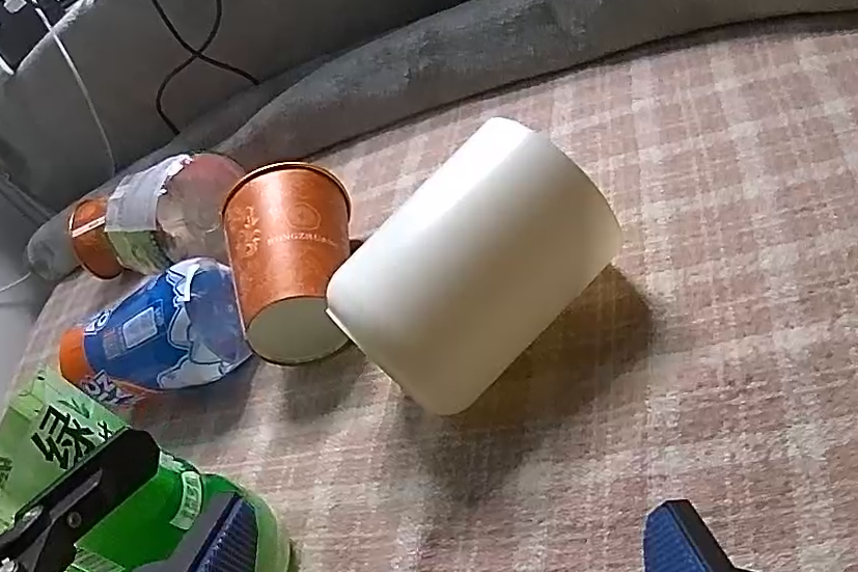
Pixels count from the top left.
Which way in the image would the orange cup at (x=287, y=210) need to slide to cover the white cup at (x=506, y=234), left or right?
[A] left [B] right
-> [B] right
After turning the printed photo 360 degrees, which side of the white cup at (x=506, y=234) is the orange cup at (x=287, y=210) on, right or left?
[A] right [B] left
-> [B] left
